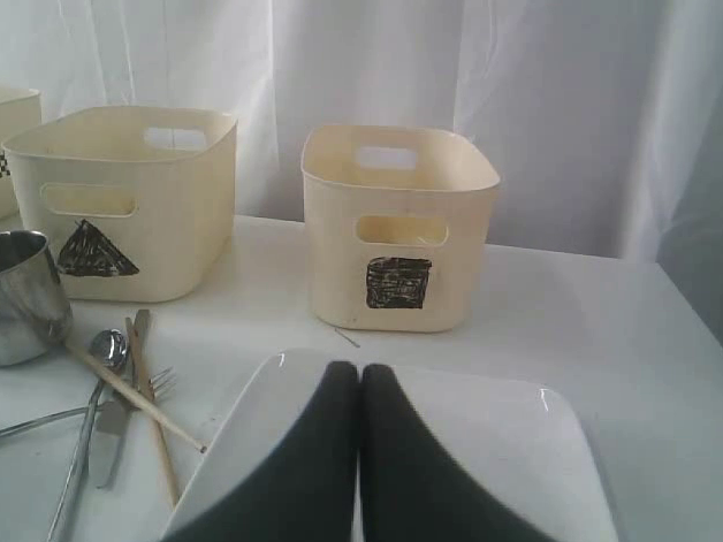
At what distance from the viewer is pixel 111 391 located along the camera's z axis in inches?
17.60

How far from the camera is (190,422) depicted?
0.423m

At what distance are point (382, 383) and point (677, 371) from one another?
49.6cm

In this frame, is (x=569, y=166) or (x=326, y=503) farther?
(x=569, y=166)

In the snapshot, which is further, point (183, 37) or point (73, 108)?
point (73, 108)

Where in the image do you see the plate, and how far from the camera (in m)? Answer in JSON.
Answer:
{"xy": [510, 456], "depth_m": 0.405}

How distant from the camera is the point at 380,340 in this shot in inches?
20.80

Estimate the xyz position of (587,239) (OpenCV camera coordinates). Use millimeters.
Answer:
(315, -44, 795)

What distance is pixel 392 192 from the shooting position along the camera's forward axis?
464mm

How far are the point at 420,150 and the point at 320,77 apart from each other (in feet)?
0.572

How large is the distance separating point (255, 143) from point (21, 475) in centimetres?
52.6

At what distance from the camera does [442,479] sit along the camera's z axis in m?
0.076

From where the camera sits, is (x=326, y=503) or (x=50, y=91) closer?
(x=326, y=503)

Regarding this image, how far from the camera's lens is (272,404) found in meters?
0.441

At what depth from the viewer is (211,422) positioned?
16.71 inches

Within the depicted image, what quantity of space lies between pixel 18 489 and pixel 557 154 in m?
0.671

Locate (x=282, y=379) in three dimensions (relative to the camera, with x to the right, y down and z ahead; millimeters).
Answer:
(-65, 89, 470)

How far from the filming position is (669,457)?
1.364 ft
